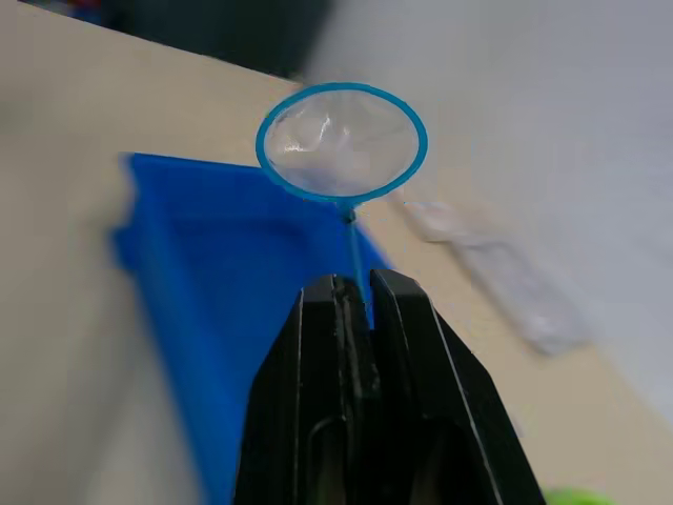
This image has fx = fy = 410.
From the camera, how far is the point at (371, 105)? Answer: About 18.2 cm.
which one closer to camera, the point at (165, 352) or the point at (299, 19)? Answer: The point at (165, 352).
Which one is closer up, the point at (355, 154) or the point at (493, 327)? Answer: The point at (355, 154).
How do the point at (427, 318) and the point at (296, 25) compare, which is closer to the camera? Answer: The point at (427, 318).
